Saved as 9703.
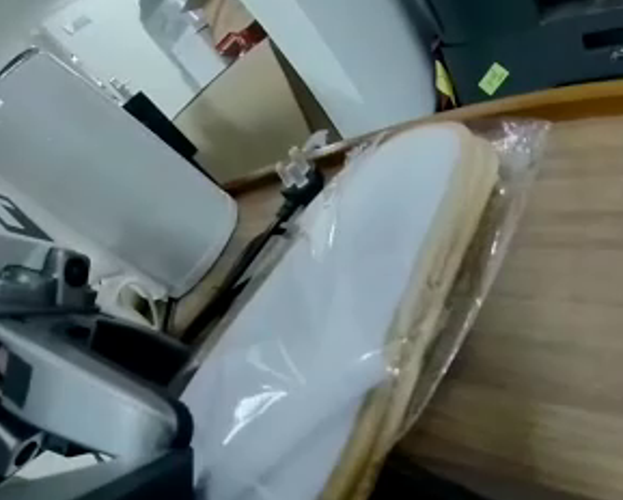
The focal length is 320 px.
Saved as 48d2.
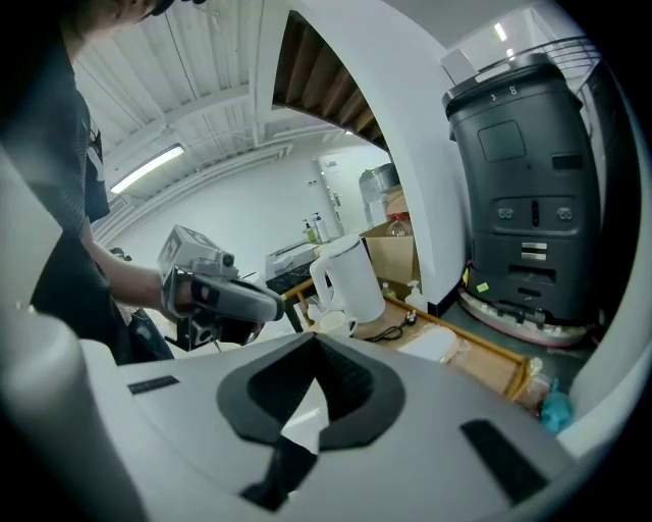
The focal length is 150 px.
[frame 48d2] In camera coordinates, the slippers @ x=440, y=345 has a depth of twenty-six centimetres.
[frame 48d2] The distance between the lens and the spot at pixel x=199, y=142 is one hundred sixty-three centimetres.
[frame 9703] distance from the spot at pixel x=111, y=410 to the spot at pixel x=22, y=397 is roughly five centimetres
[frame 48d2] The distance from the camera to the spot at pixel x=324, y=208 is three hundred thirty-two centimetres.
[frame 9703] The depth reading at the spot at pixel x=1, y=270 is thirteen centimetres.
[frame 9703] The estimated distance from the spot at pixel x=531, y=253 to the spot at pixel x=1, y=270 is twenty-five centimetres.
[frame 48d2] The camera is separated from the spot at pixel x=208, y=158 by two hundred twenty centimetres.
